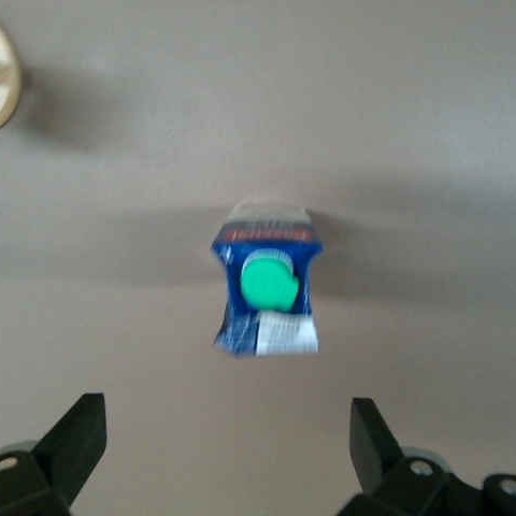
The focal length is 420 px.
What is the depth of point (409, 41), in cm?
39.8
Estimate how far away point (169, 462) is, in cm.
52.5
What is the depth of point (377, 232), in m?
0.445
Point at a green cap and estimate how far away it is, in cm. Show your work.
Pixel: (269, 284)
Edge pixels: (241, 280), (297, 284)
Apparent size = √((297 - 241)² + (284 - 280)²) = 56 px
Actual size ≈ 3.5 cm
Depth = focal length × actual size / apparent size = 420 × 3.5 / 56 = 26.2 cm
